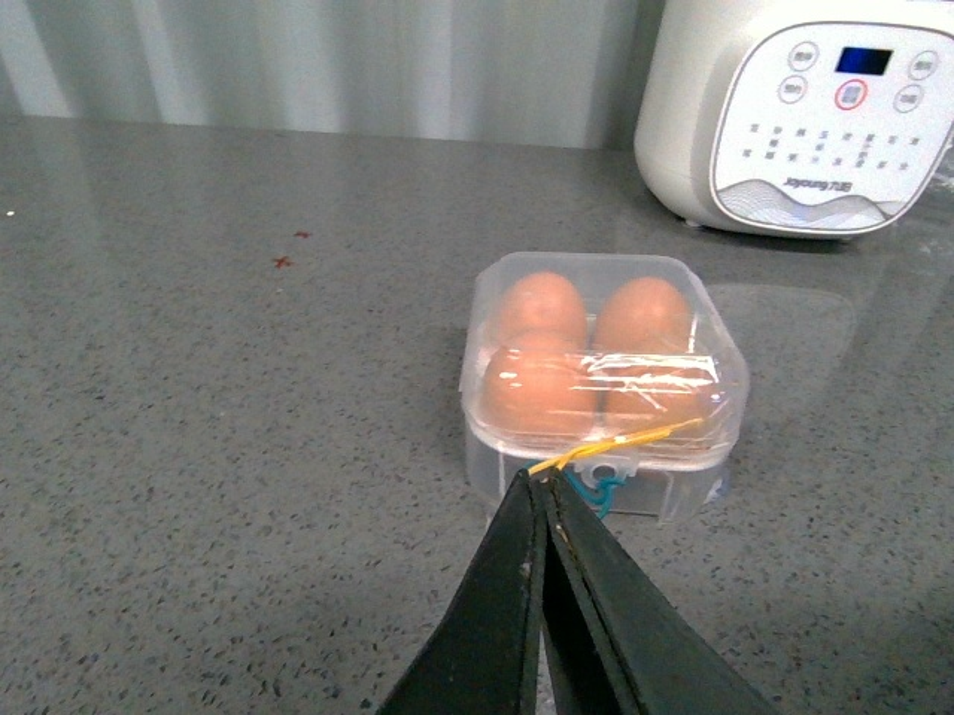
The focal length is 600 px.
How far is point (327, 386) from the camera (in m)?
0.281
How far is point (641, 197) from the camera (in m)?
0.540
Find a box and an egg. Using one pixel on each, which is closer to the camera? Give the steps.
Box: pixel (571, 383), depth ≈ 20.7 cm
Egg: pixel (541, 301), depth ≈ 24.1 cm
Comparison: 20.7 < 24.1
Closer to the camera: box
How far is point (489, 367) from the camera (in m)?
0.215
